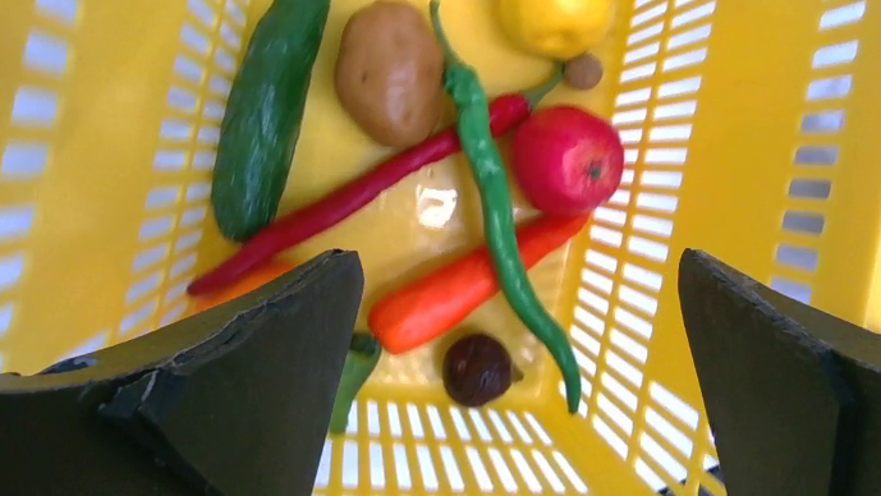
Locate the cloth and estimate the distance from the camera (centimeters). not in the image
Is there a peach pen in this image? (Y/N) N
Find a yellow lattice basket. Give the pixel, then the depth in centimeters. column 792, row 74, 27.3 centimetres
